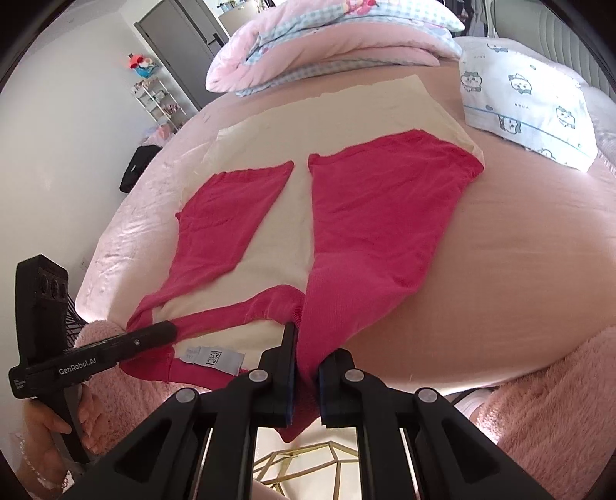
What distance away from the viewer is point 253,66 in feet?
1.933

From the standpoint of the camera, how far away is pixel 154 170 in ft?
2.401

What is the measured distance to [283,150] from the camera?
38.5 centimetres

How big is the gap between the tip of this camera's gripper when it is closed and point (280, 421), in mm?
67

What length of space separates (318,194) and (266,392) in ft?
0.803

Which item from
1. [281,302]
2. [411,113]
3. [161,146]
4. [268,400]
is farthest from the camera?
[161,146]

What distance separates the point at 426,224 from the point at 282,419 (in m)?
0.208

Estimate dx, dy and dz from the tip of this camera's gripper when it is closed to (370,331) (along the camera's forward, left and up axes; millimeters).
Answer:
(56, -49, -16)

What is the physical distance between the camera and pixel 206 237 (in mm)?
319

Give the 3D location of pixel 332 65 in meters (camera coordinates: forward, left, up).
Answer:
(0.574, -0.079, 0.665)

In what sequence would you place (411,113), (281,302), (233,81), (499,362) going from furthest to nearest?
1. (233,81)
2. (411,113)
3. (281,302)
4. (499,362)

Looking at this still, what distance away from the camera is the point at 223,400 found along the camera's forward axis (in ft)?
0.206

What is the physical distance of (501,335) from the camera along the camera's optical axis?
0.451 ft

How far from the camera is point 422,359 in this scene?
15.7 centimetres

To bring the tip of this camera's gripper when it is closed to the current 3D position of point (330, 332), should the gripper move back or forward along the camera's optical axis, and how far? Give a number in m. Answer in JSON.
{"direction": "back", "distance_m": 0.027}

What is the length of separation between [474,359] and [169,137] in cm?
254.6

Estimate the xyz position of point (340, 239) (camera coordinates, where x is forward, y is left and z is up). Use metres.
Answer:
(0.230, -0.031, 0.027)

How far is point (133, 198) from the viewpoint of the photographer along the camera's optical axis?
661 mm

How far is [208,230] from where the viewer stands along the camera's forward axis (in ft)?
1.066

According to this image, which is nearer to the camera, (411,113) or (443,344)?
(443,344)

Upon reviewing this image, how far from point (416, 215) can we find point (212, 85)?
2.861 ft

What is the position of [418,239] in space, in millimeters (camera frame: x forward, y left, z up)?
(202, -100, 26)

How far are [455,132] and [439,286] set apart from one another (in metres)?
0.251

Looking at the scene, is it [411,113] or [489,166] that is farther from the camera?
[411,113]

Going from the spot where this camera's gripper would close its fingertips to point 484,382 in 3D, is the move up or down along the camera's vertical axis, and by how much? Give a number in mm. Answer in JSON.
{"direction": "down", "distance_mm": 50}

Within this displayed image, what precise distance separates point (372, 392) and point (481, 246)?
0.187 m

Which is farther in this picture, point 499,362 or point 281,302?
point 281,302
